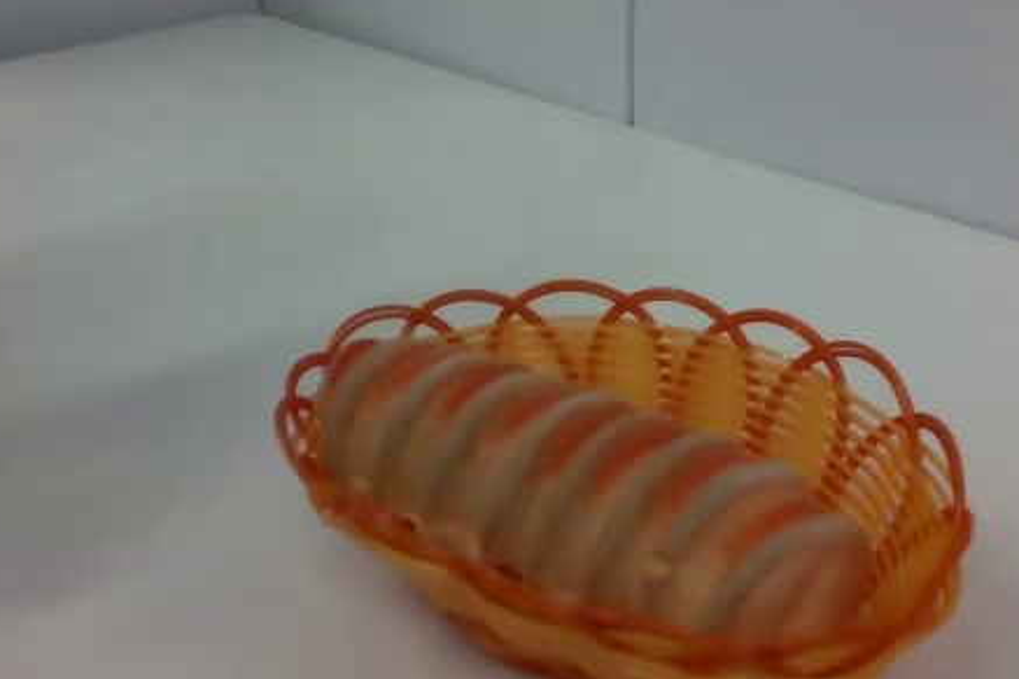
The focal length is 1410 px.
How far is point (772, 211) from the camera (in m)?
0.634
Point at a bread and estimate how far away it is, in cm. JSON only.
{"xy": [537, 477], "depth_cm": 33.0}
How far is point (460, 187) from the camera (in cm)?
69.1
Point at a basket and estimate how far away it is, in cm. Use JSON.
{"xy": [884, 470], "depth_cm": 35.5}
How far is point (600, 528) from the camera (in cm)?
31.7
